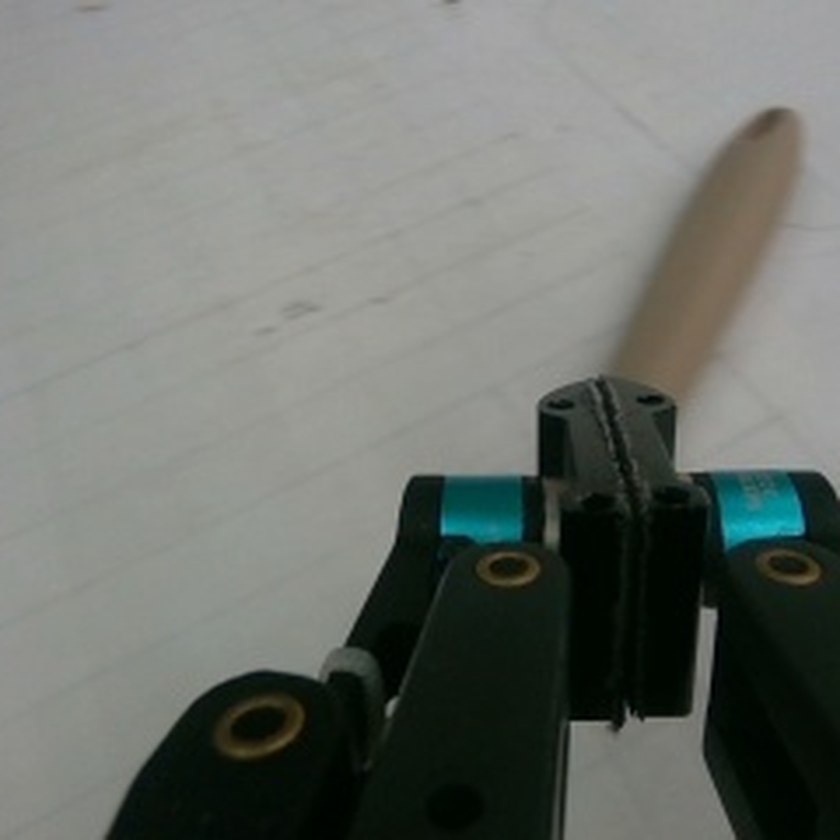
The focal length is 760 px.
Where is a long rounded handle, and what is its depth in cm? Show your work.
Pixel: (729, 218)
Edge pixels: (675, 229), (753, 268)
Apparent size = √((753 - 675)² + (268 - 229)²) = 87 px
True size ≈ 2.2 cm
Depth = focal length · true size / apparent size = 760 · 2.2 / 87 = 19.2 cm
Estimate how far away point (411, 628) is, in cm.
7.1
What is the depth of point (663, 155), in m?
0.211
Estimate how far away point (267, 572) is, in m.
0.149
